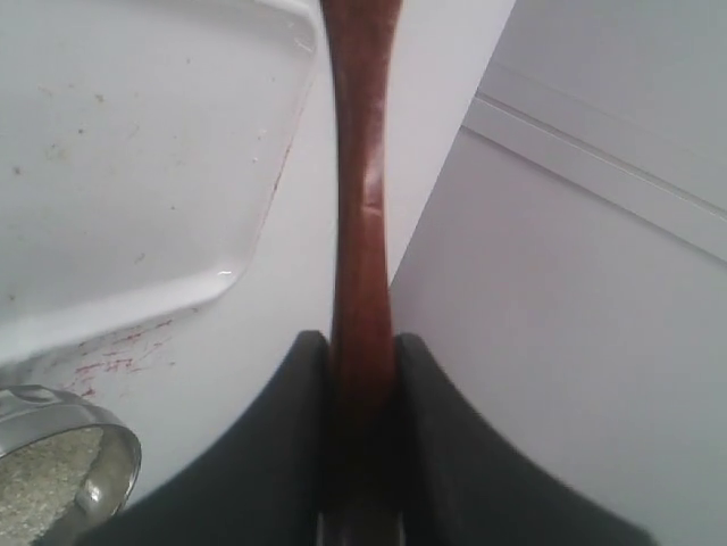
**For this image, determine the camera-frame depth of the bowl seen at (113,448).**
301 millimetres.

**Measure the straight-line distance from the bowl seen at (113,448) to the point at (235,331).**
144 millimetres.

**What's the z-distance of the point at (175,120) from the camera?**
290 millimetres.

